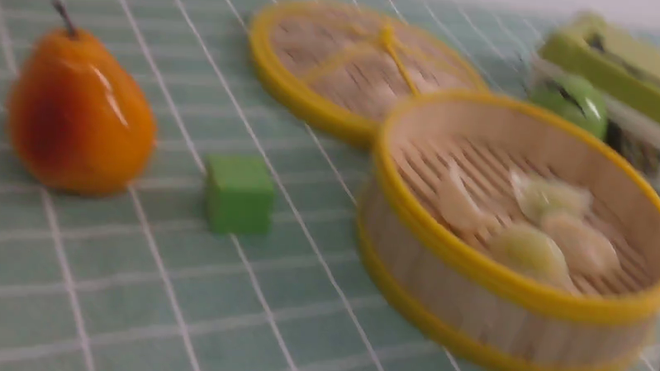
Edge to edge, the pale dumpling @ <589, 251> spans 3.0 cm.
